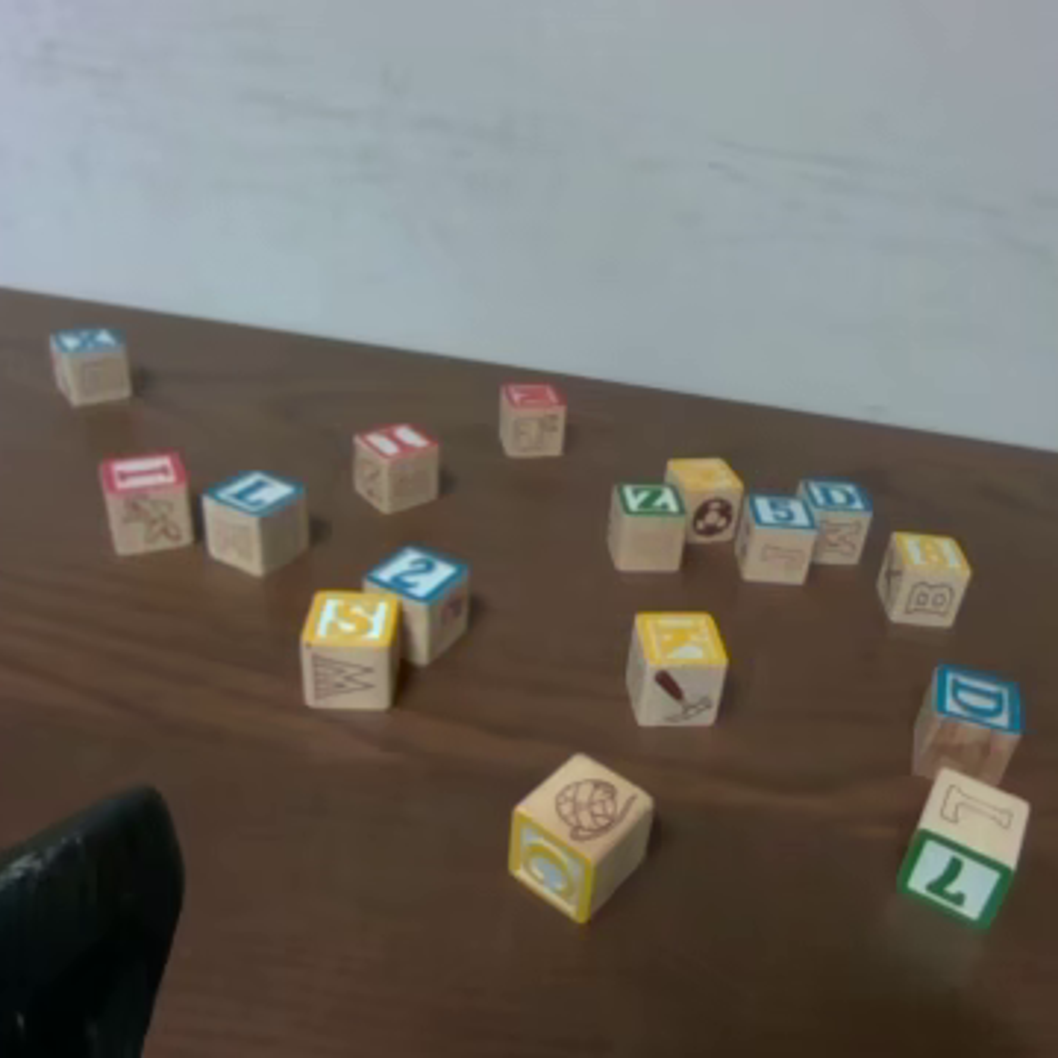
> I'm curious how wide the yellow cube is. Report lengths in cm. Just the number.
3.9
